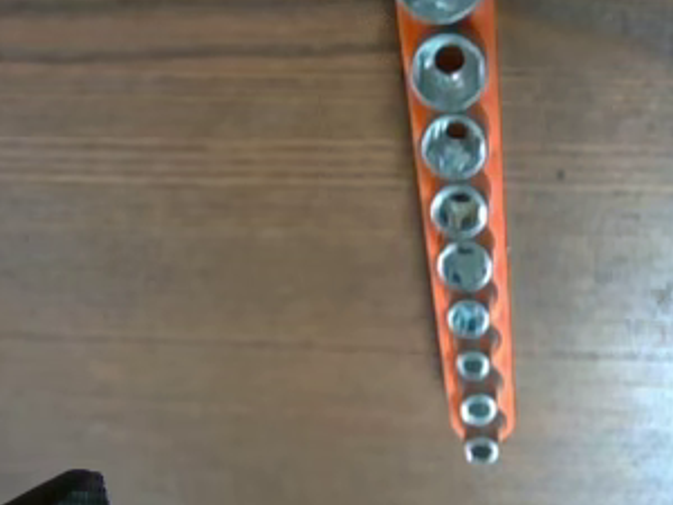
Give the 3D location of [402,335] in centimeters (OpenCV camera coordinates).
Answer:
(1.7, 2.1, 18.2)

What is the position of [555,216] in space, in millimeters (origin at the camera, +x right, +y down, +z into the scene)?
(49, -8, 159)

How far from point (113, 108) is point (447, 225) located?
0.077 metres

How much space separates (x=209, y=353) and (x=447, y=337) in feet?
0.210

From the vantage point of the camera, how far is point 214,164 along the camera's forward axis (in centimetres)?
16.8

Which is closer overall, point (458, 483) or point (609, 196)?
point (609, 196)

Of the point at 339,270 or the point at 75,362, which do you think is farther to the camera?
the point at 75,362

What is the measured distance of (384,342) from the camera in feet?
0.603

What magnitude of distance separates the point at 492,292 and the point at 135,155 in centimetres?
8.5

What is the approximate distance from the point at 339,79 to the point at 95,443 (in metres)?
0.129

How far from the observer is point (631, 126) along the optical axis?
146mm

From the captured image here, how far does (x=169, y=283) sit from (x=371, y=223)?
53 mm

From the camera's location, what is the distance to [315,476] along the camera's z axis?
0.211 meters

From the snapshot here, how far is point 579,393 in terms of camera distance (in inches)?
7.14

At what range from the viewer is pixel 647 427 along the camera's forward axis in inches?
7.20

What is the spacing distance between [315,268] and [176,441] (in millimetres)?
71

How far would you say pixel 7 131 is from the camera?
173mm

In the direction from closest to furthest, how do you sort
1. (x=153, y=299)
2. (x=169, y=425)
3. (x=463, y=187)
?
(x=463, y=187)
(x=153, y=299)
(x=169, y=425)

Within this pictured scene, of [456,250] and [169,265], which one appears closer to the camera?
[456,250]

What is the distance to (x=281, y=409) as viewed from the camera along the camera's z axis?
0.657 ft

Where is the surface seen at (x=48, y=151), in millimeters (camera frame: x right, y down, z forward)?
(-63, -22, 174)

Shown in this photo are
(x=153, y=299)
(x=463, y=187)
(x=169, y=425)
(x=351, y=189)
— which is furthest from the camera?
(x=169, y=425)

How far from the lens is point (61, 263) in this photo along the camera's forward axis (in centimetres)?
18.9
